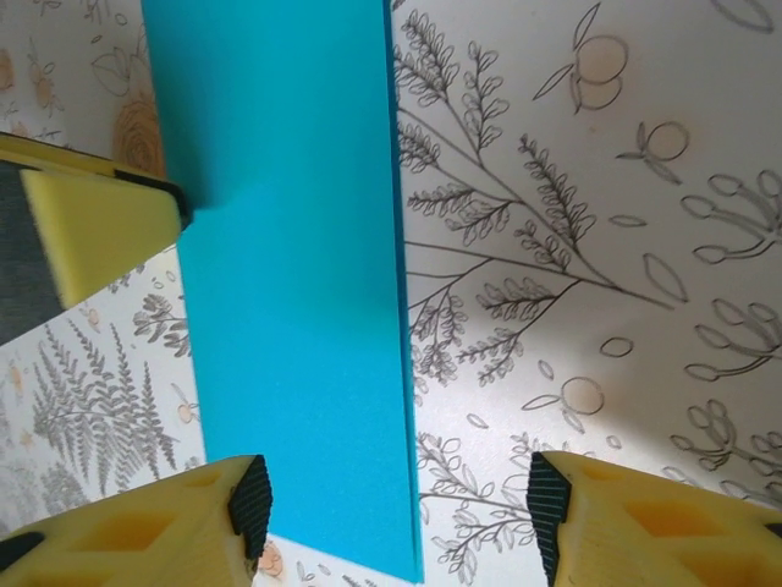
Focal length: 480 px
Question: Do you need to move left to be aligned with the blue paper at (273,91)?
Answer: yes

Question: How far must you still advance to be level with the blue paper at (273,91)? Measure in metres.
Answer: about 0.08 metres

